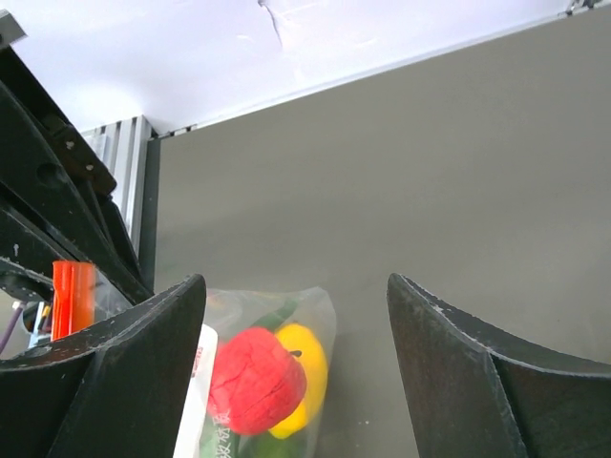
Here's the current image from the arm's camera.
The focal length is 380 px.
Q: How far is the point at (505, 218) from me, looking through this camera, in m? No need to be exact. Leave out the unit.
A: 0.40
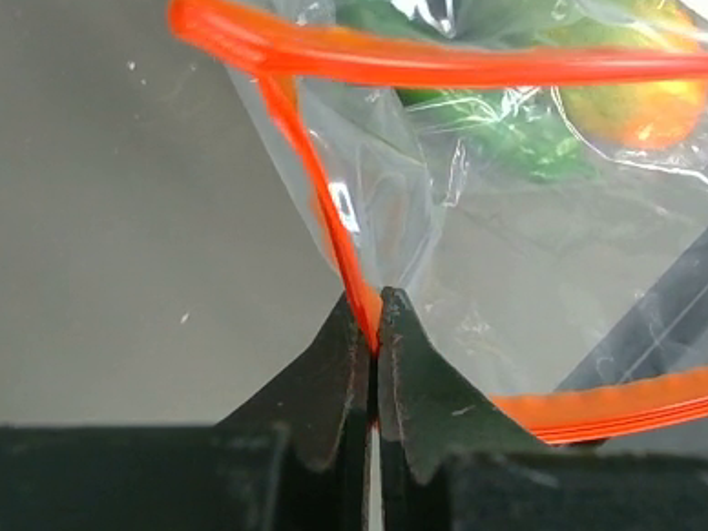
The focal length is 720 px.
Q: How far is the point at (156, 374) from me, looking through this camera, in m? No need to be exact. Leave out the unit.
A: 0.27
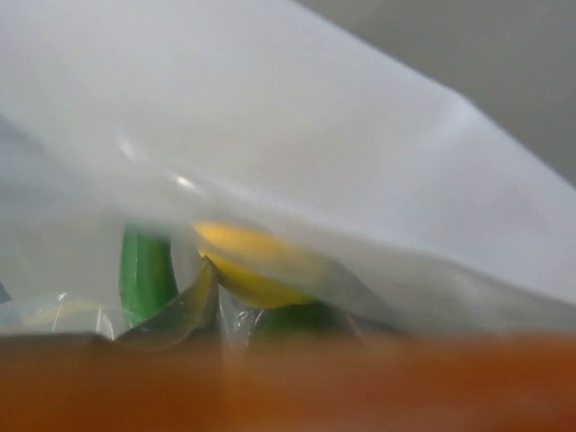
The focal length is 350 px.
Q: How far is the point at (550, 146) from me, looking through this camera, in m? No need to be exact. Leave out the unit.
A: 0.16
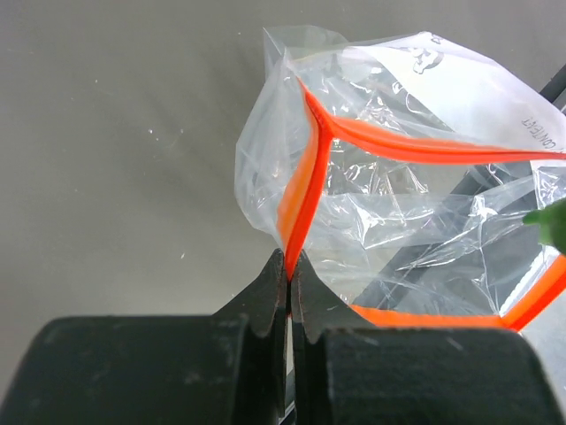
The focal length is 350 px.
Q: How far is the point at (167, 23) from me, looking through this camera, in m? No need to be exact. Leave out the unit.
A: 0.24
